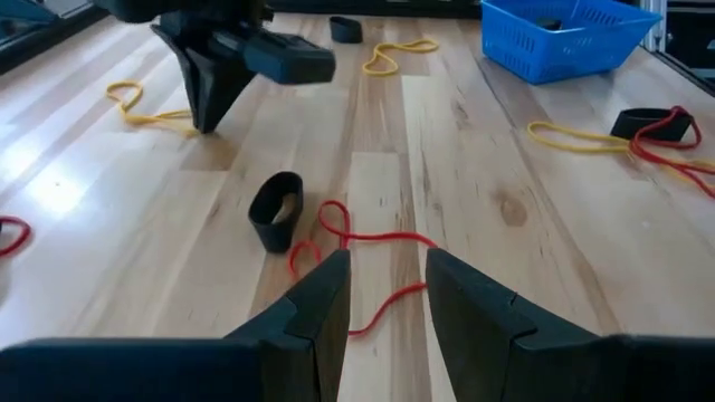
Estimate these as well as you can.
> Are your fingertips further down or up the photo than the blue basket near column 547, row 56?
down
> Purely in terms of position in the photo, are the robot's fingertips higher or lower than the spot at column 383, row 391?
higher
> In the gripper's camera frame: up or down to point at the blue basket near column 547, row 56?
up
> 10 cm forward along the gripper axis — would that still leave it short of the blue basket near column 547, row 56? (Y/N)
Y
